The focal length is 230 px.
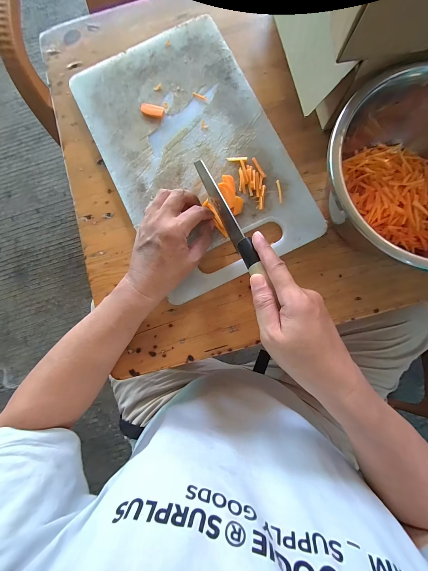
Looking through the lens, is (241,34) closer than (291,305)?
No

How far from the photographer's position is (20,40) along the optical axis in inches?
23.55

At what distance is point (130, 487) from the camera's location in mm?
217

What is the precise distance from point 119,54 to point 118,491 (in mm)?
590

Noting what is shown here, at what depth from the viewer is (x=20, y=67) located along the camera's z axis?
2.007ft

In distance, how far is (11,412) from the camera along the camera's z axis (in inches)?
10.64

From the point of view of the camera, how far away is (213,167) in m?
0.341

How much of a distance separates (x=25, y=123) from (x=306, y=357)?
156.3 centimetres

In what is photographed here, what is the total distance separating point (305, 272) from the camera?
1.091 ft

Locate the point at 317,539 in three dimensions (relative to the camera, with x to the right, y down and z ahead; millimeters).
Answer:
(83, 203, 183)

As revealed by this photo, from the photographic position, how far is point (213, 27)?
0.366 meters

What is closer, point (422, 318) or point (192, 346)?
point (192, 346)

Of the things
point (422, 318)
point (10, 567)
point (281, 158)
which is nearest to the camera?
point (10, 567)

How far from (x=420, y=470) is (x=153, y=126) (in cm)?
53.8

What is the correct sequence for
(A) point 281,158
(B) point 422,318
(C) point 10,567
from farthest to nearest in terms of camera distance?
(B) point 422,318, (A) point 281,158, (C) point 10,567

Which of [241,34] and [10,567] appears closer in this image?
[10,567]

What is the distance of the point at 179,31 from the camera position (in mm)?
367

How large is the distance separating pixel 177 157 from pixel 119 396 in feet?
1.582

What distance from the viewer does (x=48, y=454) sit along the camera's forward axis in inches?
9.83

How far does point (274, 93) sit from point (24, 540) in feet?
1.951

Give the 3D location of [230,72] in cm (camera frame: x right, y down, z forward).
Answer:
(2.6, -33.2, 35.7)

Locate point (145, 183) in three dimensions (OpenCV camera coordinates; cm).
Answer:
(-10.3, -15.3, 34.1)

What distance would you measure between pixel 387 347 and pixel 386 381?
6.3cm
